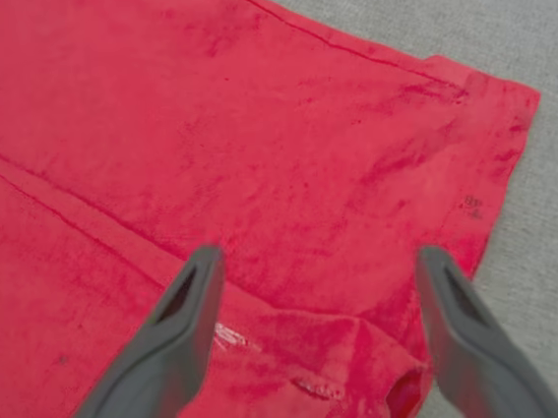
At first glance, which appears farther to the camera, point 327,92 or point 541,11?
point 541,11

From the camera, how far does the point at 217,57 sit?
24.8cm

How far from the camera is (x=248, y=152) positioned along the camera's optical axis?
0.22m

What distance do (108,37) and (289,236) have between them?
0.484 ft

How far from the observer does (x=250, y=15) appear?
10.30 inches

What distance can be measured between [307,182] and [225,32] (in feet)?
0.33

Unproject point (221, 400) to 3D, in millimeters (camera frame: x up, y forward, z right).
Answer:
(-67, 165, -20)

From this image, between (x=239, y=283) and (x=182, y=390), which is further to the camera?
(x=239, y=283)

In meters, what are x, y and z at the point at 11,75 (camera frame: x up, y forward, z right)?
(0.065, 0.245, -0.130)

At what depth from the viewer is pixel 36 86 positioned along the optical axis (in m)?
0.24

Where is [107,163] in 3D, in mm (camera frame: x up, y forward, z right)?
(20, 215, -74)

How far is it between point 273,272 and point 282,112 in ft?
0.27

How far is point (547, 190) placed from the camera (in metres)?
0.21

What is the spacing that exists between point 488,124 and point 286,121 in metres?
0.09

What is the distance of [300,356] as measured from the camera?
0.17 m

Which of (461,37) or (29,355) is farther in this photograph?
(461,37)

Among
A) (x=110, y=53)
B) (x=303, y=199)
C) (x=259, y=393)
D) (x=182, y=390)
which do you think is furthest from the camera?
(x=110, y=53)

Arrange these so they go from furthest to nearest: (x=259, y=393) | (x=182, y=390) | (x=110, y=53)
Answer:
(x=110, y=53) > (x=259, y=393) > (x=182, y=390)

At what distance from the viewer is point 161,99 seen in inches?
9.19

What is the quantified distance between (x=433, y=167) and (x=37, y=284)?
0.17 metres

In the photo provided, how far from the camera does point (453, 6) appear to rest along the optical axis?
0.28m

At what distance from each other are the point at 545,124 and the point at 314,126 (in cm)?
11.4

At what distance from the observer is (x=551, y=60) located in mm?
254
